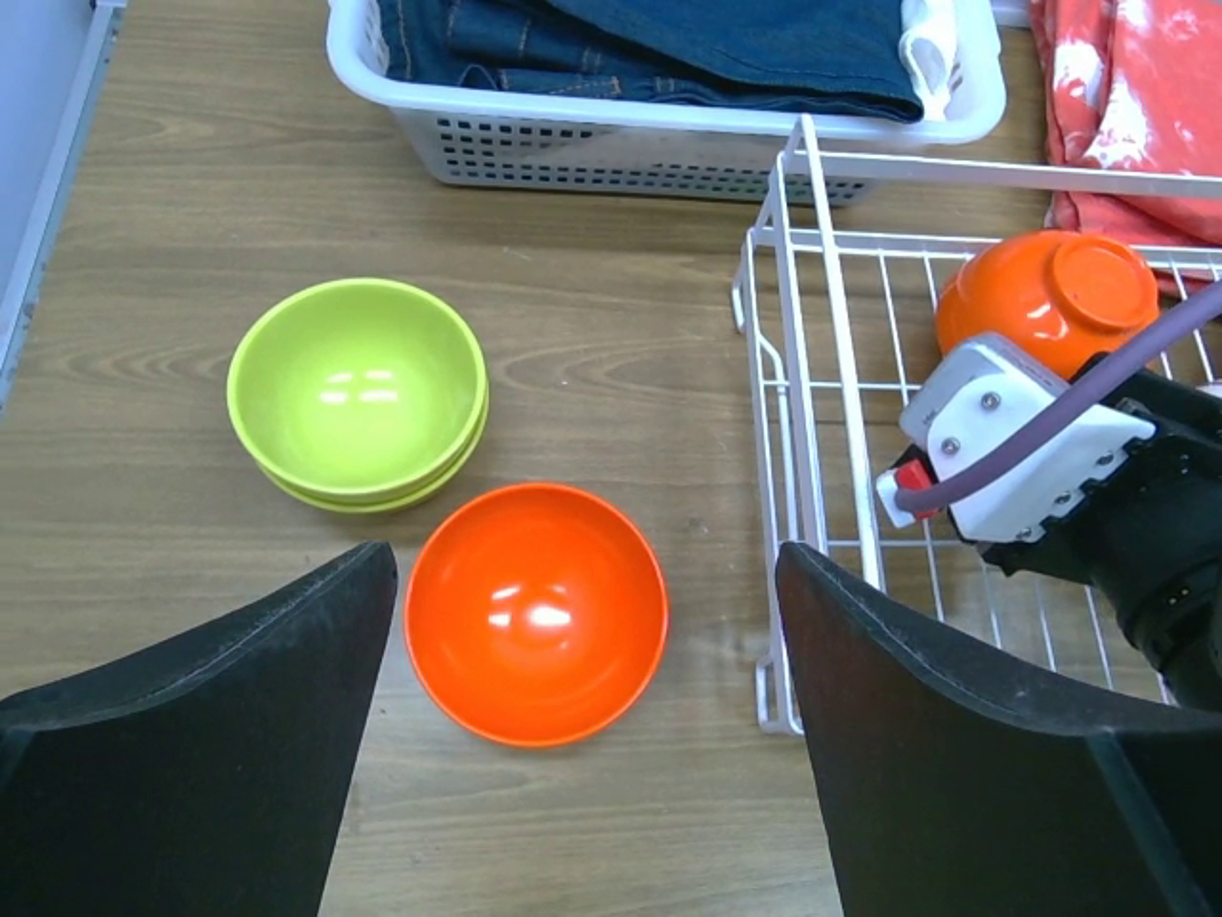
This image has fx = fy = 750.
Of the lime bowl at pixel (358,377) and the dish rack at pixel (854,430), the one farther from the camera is the lime bowl.
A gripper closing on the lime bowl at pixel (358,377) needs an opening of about 0.111 m.
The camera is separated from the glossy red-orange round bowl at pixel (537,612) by 0.349 m.
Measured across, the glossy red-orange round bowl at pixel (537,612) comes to 0.111 m.
